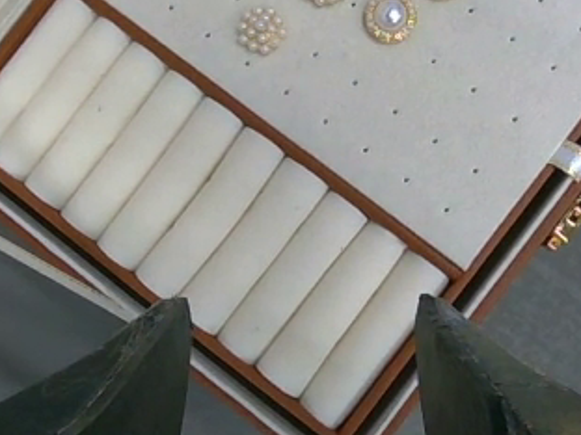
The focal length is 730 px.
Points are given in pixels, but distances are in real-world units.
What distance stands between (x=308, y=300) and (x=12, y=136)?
0.103 metres

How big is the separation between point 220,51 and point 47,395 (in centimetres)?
14.3

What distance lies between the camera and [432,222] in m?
0.210

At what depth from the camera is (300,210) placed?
0.703 ft

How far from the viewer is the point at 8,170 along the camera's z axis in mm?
220

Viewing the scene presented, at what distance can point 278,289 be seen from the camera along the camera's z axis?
21.4 centimetres

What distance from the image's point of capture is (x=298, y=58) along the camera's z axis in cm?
21.6

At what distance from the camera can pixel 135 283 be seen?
0.214m

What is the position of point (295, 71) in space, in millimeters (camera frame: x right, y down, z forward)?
(1, -43, 216)

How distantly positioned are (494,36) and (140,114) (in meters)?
0.107

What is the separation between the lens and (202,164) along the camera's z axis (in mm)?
217

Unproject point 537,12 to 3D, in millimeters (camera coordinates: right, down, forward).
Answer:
(72, -60, 211)

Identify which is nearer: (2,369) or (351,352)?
(351,352)

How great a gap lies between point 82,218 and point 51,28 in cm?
5.9

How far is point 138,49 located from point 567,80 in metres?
0.127

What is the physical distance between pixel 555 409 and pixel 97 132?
167mm

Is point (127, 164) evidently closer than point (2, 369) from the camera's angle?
Yes

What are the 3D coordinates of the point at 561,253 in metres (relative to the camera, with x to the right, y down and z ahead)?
(0.100, 0.013, 0.268)

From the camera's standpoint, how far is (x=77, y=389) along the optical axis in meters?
0.097

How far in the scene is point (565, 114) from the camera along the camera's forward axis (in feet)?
0.685
